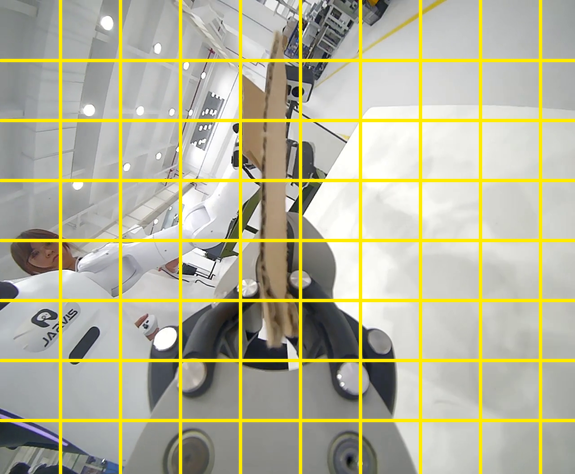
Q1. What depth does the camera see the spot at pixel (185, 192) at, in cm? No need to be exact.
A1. 636 centimeters.

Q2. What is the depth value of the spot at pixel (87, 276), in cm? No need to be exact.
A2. 48 centimeters.

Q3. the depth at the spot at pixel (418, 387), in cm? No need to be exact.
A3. 22 centimeters.

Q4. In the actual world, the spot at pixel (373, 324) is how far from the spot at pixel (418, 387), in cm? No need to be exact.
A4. 10 centimeters.

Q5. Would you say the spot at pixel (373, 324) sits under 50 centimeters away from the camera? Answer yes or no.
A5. Yes.

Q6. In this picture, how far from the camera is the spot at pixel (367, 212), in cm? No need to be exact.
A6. 44 centimeters.

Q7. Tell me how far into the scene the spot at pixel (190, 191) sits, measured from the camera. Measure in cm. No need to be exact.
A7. 637 centimeters.

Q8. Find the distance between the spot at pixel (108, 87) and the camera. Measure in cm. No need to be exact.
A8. 377 centimeters.

